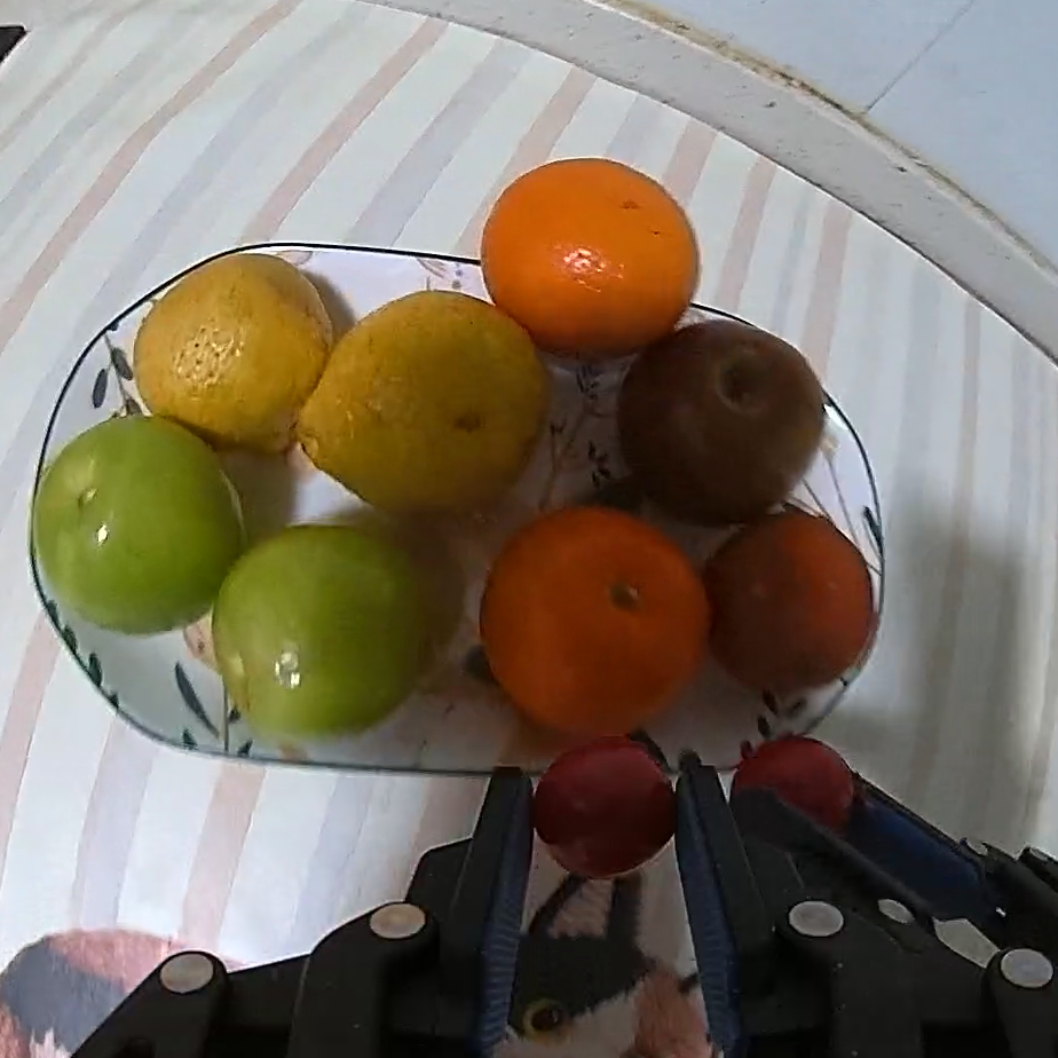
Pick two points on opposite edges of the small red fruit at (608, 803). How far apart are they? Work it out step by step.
Physical size ≈ 2.6 cm
Endpoints: (552, 852), (656, 763)
Size in the image = √((656 - 552)² + (852 - 763)²) = 137 px
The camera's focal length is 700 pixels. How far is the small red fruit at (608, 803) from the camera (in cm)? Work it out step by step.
Distance from the camera = focal length · physical size / size in the image = 700 · 2.6 / 137 = 13.3 cm
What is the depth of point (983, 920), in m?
0.140
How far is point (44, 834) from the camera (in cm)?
16.1
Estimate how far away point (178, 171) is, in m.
0.205
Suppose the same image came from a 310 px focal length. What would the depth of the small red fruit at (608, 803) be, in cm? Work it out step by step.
Distance from the camera = focal length · physical size / size in the image = 310 · 2.6 / 137 = 5.9 cm
